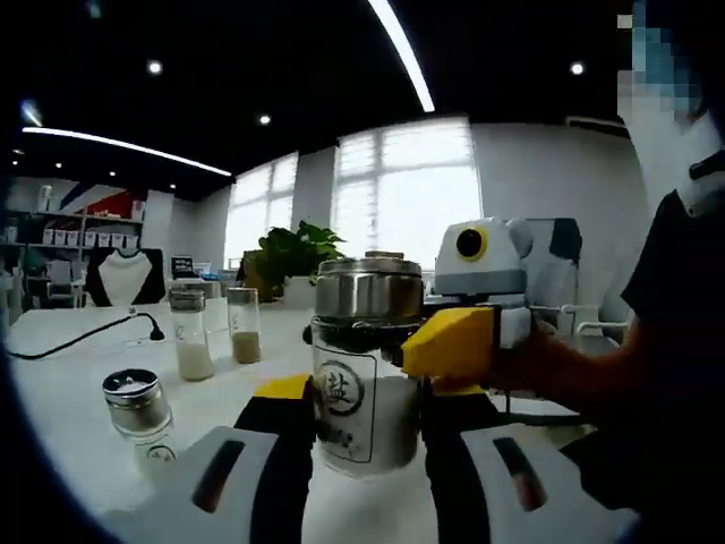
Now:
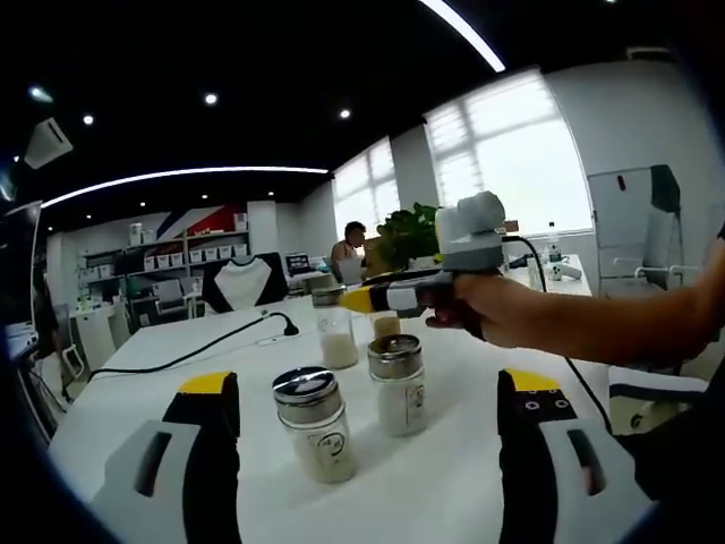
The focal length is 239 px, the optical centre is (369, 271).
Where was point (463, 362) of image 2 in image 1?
hidden
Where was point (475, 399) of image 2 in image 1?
hidden
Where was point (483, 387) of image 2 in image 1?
hidden
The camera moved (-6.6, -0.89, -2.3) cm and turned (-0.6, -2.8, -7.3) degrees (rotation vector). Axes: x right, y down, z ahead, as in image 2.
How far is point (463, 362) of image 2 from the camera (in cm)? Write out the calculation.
In image 1: hidden, so can't triangulate
Depth ≈ 30.2 cm
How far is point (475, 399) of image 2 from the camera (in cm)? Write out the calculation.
In image 1: hidden, so can't triangulate
Depth ≈ 21.0 cm
